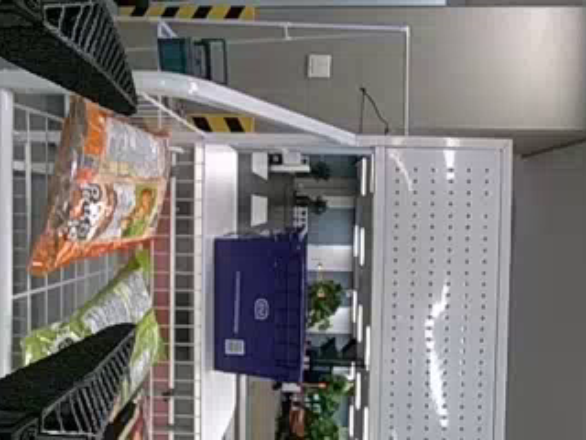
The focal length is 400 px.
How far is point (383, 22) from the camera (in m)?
2.197
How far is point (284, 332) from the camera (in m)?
1.419
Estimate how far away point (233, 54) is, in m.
2.246
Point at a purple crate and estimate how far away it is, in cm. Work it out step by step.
Location: (260, 296)
Edge pixels: (260, 237), (260, 376)
Apparent span = 376 - 237 = 139 px
Physical span ≈ 50.7 cm
Distance from the camera = focal length · physical span / apparent span = 400 · 50.7 / 139 = 145.9 cm
